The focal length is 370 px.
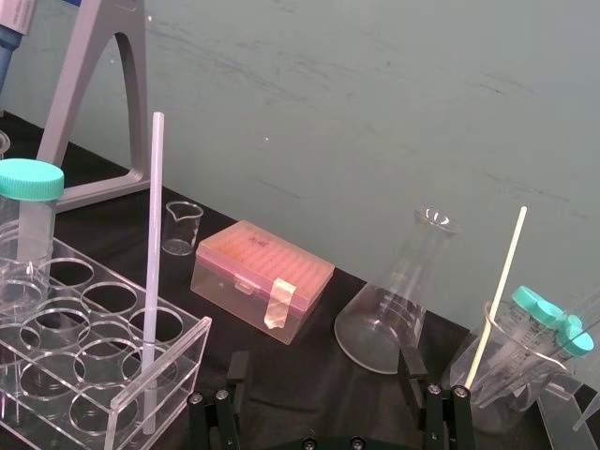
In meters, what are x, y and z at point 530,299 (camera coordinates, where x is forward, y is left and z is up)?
(0.310, -0.192, -0.058)

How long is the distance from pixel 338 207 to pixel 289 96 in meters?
0.236

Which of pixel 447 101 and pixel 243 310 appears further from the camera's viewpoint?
pixel 447 101

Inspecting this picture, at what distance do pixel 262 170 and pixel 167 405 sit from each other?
591 mm

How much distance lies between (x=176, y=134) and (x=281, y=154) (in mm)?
254

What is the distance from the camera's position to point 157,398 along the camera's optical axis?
0.209 metres

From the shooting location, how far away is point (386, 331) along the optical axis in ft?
1.114

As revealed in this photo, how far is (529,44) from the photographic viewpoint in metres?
0.554

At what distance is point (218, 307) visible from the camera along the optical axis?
1.153ft

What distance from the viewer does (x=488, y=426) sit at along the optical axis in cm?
31.9

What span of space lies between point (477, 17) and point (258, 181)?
48.2 centimetres

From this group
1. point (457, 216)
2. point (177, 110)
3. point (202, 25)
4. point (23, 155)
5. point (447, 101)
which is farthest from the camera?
point (177, 110)

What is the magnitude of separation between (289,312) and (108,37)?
1.056ft

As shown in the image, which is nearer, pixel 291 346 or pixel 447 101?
pixel 291 346

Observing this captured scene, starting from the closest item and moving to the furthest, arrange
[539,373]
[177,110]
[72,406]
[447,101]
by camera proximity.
[72,406] < [539,373] < [447,101] < [177,110]

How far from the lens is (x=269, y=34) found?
681 mm

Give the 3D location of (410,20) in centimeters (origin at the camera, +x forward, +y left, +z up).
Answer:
(59.8, -17.4, 34.4)

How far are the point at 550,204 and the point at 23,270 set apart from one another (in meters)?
0.702

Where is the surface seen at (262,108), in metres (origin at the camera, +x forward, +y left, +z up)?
(0.731, 0.082, 0.244)

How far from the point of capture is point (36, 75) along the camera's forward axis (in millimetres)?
892

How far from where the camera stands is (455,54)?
0.591 m

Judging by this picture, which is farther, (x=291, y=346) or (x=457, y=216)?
(x=457, y=216)

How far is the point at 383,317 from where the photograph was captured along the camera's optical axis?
0.339 metres
